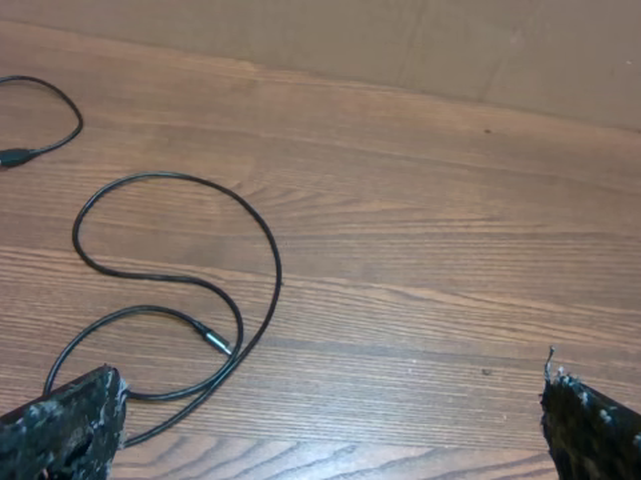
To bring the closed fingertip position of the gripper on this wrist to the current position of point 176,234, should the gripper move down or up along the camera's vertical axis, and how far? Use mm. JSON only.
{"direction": "up", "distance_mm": 40}

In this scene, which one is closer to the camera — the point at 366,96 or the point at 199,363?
the point at 199,363

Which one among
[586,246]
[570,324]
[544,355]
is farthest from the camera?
[586,246]

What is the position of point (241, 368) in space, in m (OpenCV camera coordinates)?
(-0.071, 0.116, 0.392)

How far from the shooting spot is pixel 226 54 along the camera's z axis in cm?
66.7

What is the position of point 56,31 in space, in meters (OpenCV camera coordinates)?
(-0.380, -0.302, 0.639)

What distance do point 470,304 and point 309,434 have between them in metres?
0.223

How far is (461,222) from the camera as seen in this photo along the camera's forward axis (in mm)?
542

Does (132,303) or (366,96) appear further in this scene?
(366,96)

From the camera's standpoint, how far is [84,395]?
0.083 m

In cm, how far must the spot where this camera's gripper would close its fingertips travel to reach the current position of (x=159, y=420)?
31.6

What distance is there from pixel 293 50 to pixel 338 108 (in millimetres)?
119

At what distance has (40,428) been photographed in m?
0.071

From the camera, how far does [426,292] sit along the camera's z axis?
1.542 ft

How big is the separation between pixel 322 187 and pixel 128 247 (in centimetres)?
22.9

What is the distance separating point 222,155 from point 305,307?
22.9 centimetres

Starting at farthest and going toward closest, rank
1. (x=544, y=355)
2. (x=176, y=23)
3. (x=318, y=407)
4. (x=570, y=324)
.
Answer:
(x=176, y=23) → (x=570, y=324) → (x=544, y=355) → (x=318, y=407)

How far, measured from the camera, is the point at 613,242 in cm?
56.4

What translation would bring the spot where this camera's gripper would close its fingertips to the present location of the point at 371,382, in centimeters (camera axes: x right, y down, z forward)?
(4.5, 9.9, 30.7)

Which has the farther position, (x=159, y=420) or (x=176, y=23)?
(x=176, y=23)

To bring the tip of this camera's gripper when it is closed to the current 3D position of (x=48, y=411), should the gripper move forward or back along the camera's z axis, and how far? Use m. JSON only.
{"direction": "back", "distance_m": 0.022}

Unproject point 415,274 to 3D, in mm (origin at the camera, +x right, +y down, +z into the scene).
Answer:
(107, 38, 483)

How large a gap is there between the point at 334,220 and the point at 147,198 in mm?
210

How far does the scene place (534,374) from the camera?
43.1cm

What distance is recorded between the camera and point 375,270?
1.568 feet

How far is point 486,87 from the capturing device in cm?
69.3

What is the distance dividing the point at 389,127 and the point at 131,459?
508mm
